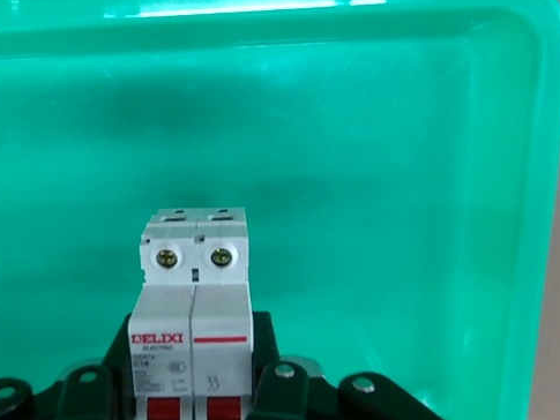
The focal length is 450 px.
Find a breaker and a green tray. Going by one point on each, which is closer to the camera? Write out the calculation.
Breaker: pixel (192, 316), depth ≈ 13.2 cm
Green tray: pixel (379, 117), depth ≈ 21.9 cm
Compare the depths: 13.2 < 21.9
Answer: breaker
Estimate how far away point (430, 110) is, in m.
0.22
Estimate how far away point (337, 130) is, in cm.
22.0
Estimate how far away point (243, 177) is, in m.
0.22
